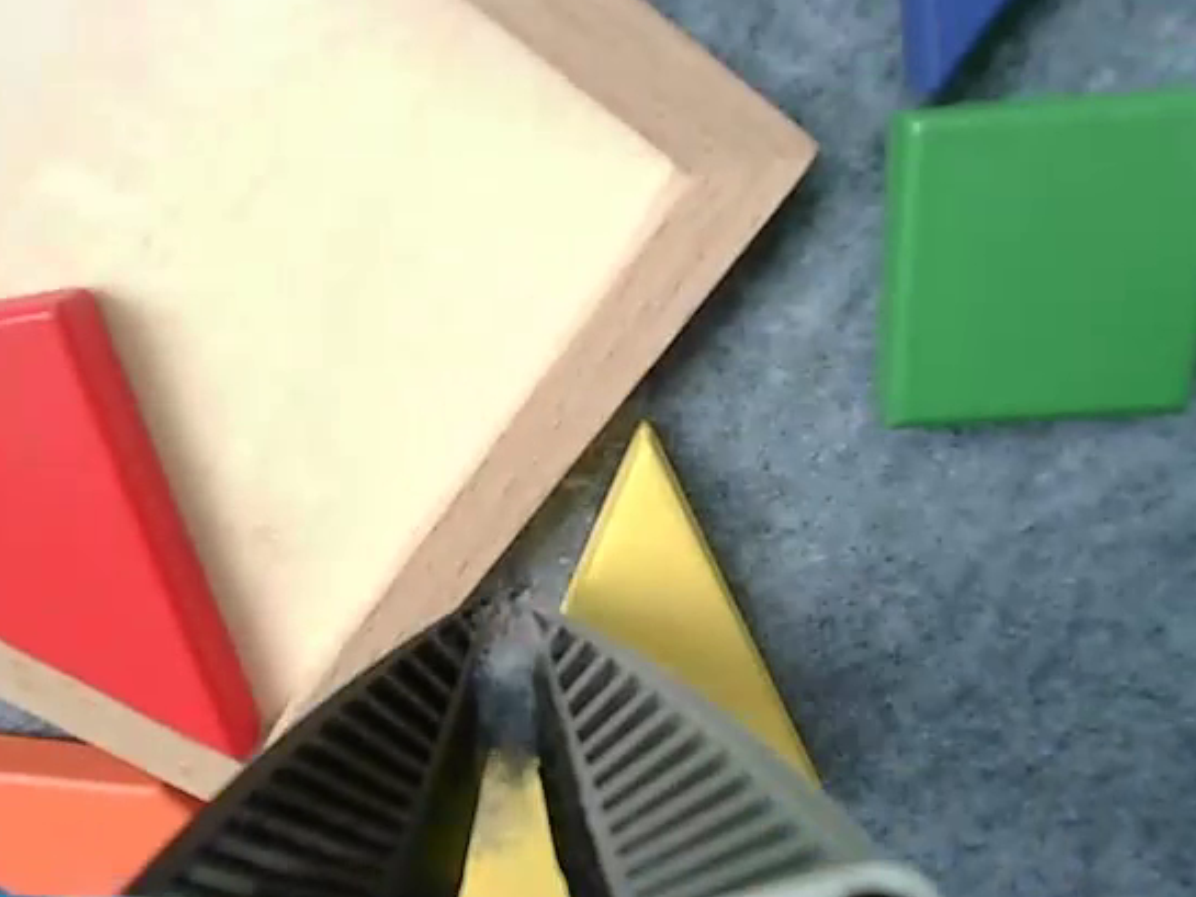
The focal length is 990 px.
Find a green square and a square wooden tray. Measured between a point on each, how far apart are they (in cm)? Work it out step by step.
Green square: at (1052, 255), depth: about 10.4 cm
Square wooden tray: at (701, 191), depth: about 10.7 cm
Offset in the image plane: about 3.7 cm
Depth offset = 10.7 - 10.4 = 0.3 cm
Total distance = sqrt(offset in the image plane^2 + depth offset^2) = sqrt(3.7^2 + 0.3^2) = 3.7 cm
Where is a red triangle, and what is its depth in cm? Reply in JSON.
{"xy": [44, 498], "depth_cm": 12.2}
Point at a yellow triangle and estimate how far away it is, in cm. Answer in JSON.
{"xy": [657, 584], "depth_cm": 12.8}
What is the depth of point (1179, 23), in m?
0.103
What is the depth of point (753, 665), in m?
0.133
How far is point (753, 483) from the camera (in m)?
0.129
